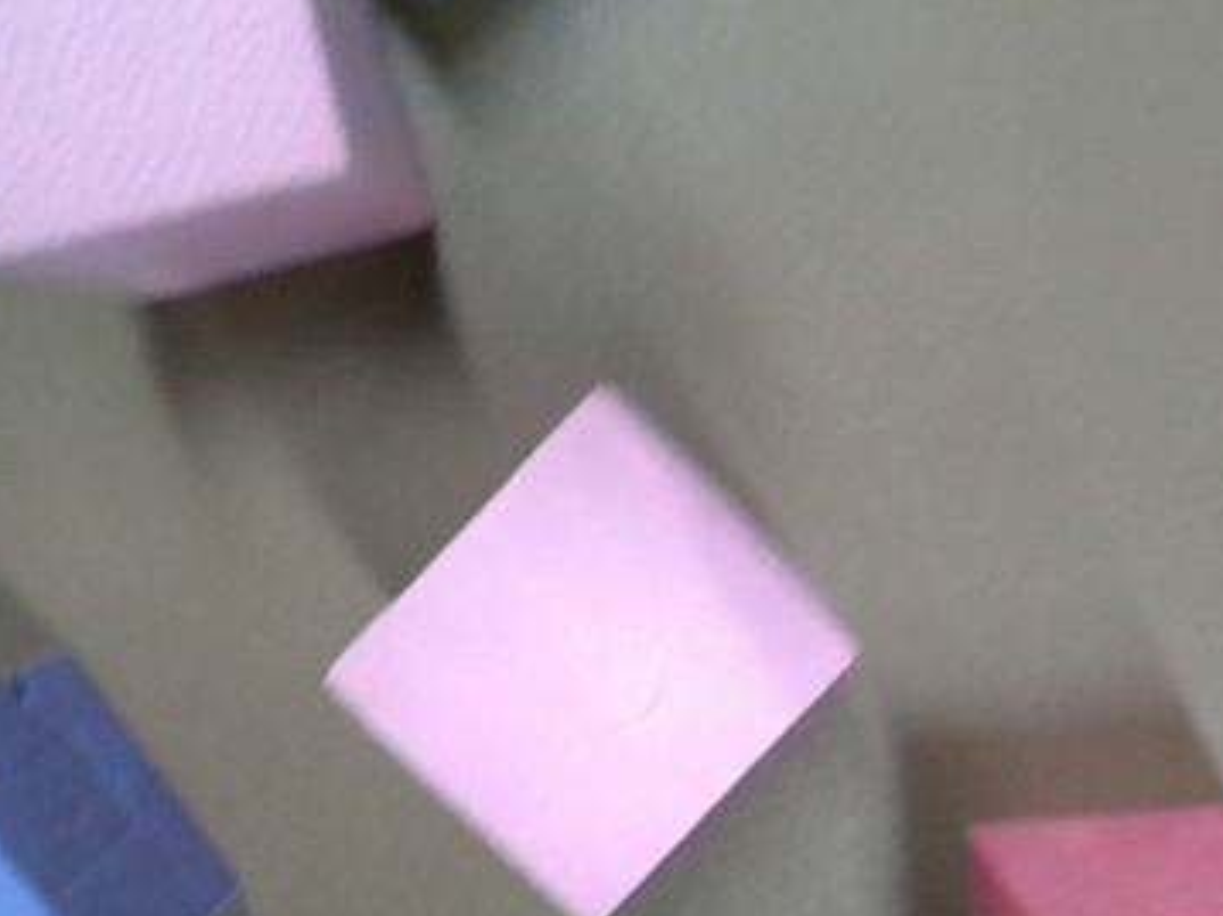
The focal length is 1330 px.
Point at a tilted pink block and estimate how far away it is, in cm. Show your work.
Position in the image: (596, 654)
Edges: (452, 808), (739, 510)
Size in pixels = sqrt((739 - 452)^2 + (808 - 510)^2) = 414 px
Physical size ≈ 6.6 cm
Depth = focal length * physical size / size in pixels = 1330 * 6.6 / 414 = 21.2 cm
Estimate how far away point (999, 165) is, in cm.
26.6
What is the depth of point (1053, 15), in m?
0.27
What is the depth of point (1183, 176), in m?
0.27
